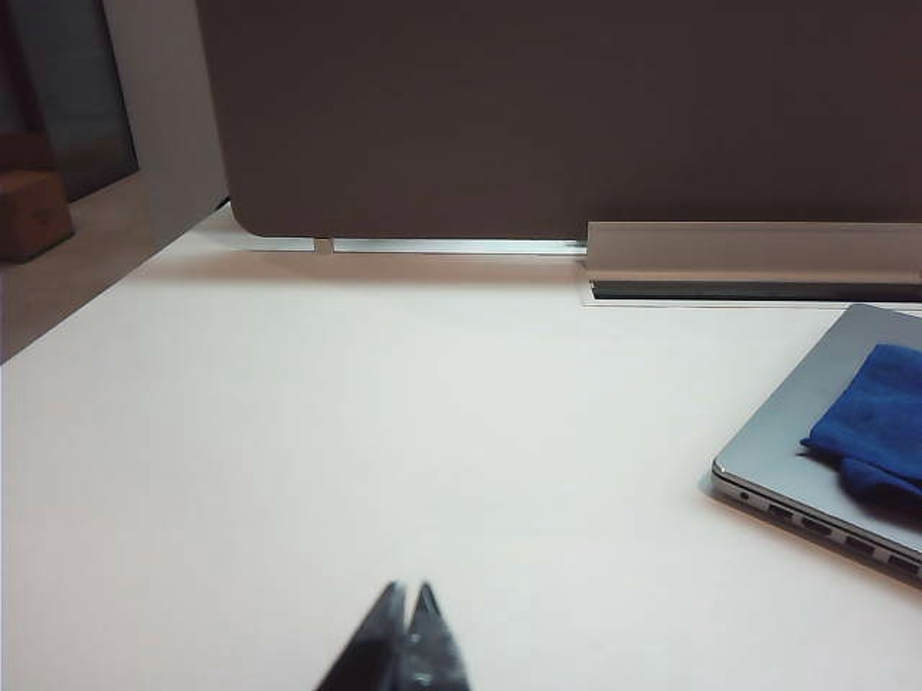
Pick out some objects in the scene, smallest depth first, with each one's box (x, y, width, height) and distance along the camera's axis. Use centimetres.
silver laptop: [712, 305, 210, 272], 39.1 cm
blue cloth: [801, 344, 121, 161], 40.3 cm
cardboard box: [0, 170, 73, 92], 287.3 cm

